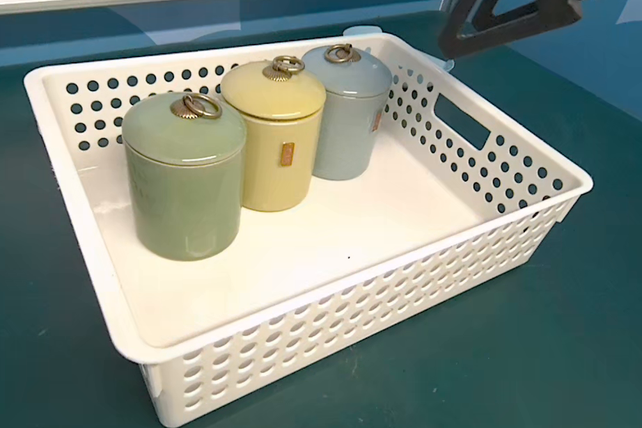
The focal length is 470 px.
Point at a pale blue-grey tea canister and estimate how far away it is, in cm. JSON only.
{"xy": [356, 76], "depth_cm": 36.6}
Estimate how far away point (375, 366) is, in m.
0.296
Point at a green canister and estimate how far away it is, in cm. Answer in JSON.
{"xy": [184, 134], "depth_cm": 28.4}
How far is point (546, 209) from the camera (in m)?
0.322
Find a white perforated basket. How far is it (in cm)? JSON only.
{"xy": [393, 239], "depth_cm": 37.6}
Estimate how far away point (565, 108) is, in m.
0.583
